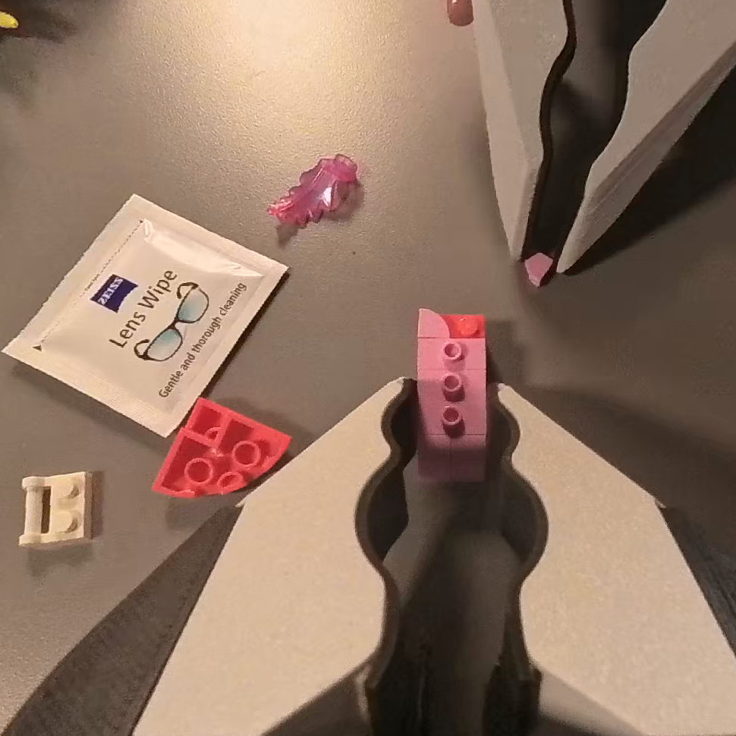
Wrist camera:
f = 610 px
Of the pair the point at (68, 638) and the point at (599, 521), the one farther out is the point at (68, 638).
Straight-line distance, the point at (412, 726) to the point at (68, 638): 8.0 cm.
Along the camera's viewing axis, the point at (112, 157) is 19.9 cm out.
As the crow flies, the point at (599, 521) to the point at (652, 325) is 8.7 cm.
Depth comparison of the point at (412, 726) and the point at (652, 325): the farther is the point at (652, 325).
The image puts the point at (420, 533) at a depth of 14.1 cm.
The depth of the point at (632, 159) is 14.1 cm.
